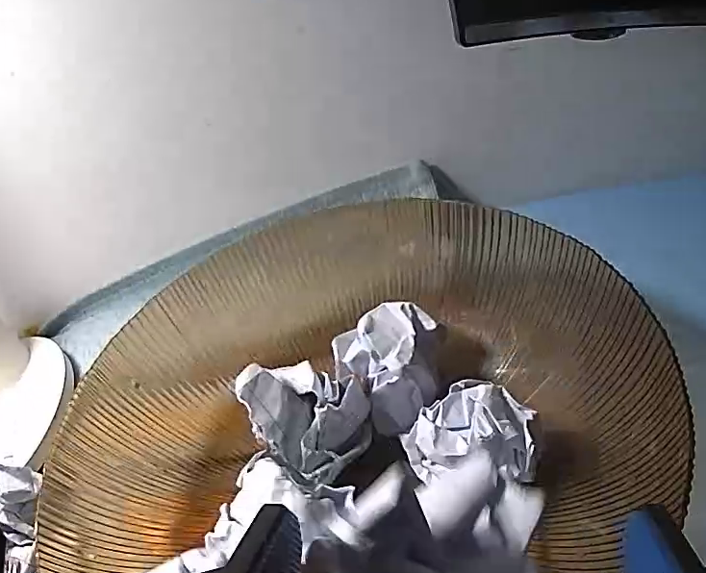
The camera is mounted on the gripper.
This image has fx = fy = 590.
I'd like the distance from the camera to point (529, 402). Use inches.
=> 10.2 inches
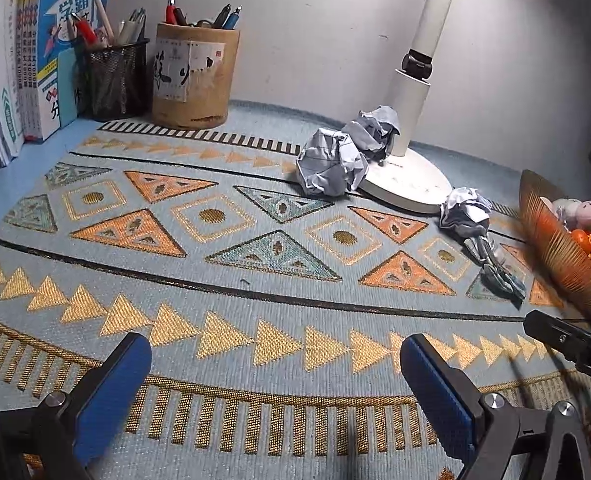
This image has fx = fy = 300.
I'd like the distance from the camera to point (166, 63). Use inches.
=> 10.2 inches
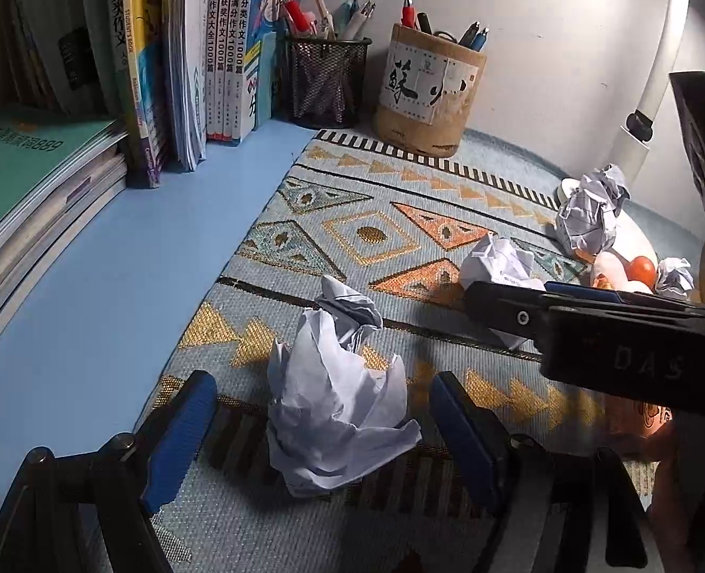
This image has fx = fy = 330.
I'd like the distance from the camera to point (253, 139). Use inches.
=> 11.0 inches
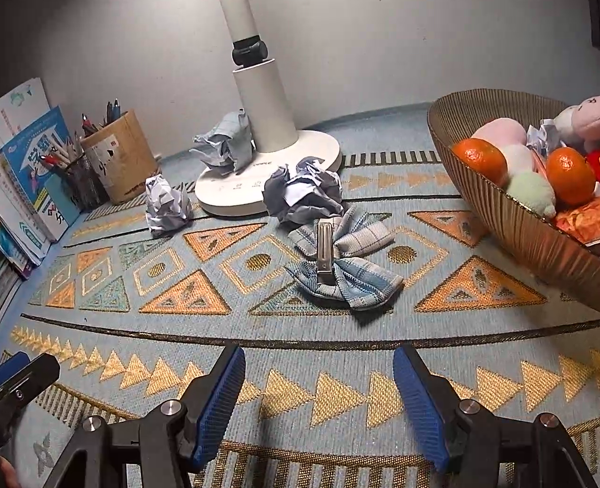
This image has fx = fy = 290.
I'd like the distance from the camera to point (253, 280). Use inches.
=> 7.8 inches
